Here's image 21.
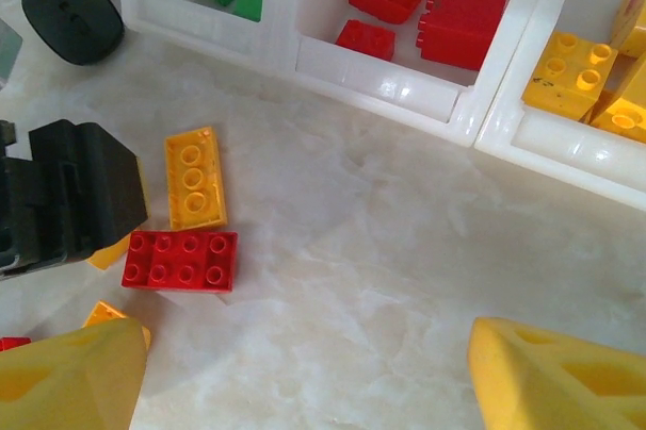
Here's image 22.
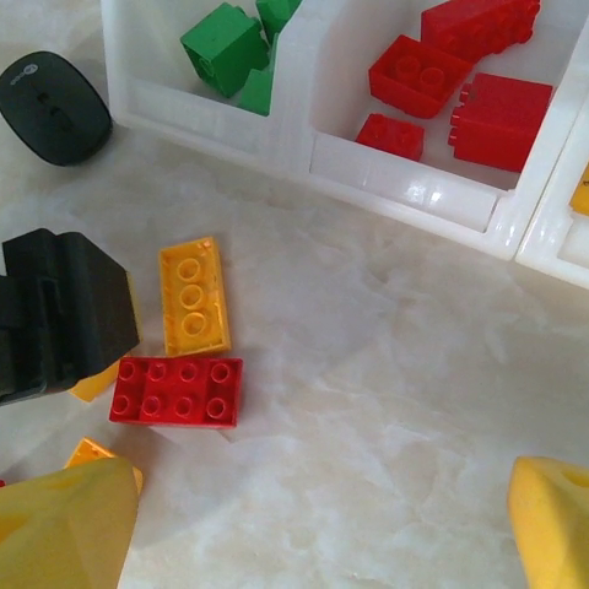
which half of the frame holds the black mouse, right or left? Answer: left
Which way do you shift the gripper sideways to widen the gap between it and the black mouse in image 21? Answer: right
